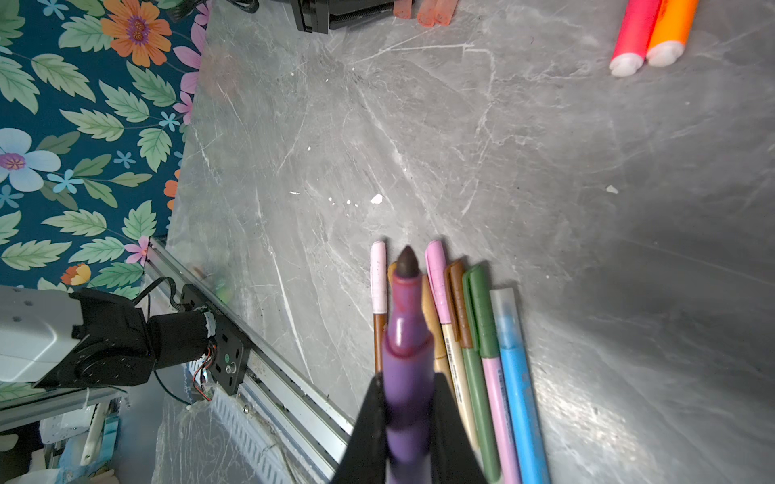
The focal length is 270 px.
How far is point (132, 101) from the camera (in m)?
0.501
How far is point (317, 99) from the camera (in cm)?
31.3
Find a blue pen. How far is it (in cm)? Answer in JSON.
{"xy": [531, 454], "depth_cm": 16.4}
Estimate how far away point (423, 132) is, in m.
0.234
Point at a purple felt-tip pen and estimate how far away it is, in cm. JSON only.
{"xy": [407, 345], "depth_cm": 6.8}
